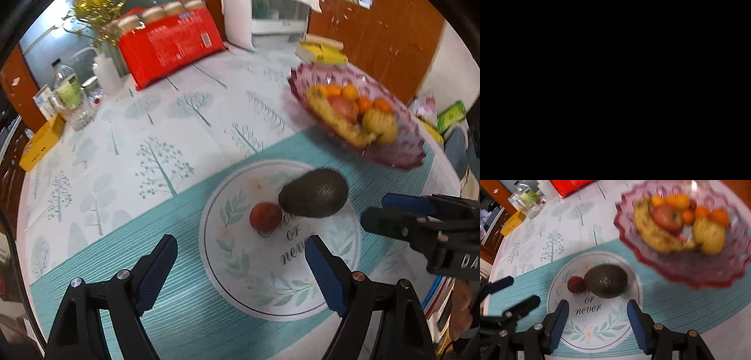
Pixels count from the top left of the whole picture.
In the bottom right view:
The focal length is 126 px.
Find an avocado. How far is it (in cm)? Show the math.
Location: (606, 281)
Opposite edges: (605, 263), (605, 298)
Size in pixels = 298 − 263 = 35 px
Actual size ≈ 5.3 cm
Distance = focal length × actual size ÷ size in pixels = 126 × 5.3 ÷ 35 = 19.1 cm
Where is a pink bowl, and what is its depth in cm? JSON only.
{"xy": [675, 270], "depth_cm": 14.4}
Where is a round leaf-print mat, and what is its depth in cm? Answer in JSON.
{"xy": [595, 337], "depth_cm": 19.4}
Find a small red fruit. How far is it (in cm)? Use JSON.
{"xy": [576, 284], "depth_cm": 22.5}
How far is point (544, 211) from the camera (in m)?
0.49
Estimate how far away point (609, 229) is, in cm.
28.7
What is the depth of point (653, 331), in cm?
7.3
